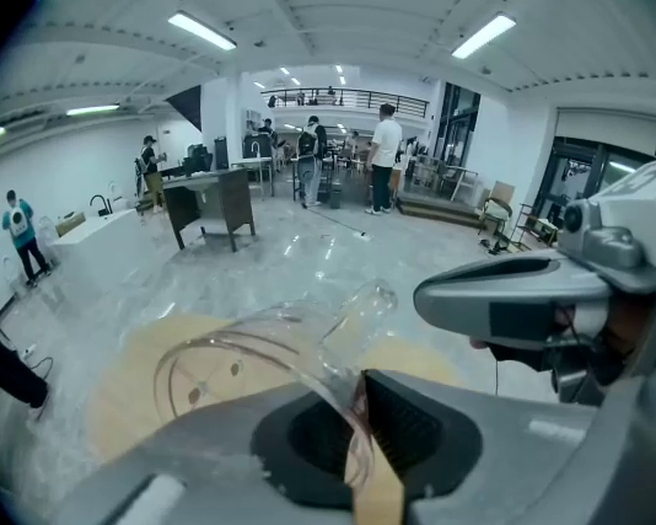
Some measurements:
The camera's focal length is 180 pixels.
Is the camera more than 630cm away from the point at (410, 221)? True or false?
False.

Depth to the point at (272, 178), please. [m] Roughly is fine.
3.63m or so.

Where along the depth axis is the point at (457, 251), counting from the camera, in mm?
1936mm from the camera.

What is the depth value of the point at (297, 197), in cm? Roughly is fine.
Somewhere near 352cm.

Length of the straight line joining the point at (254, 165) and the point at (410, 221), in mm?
The distance is about 2976mm.

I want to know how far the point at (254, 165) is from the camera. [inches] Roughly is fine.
129in, roughly.

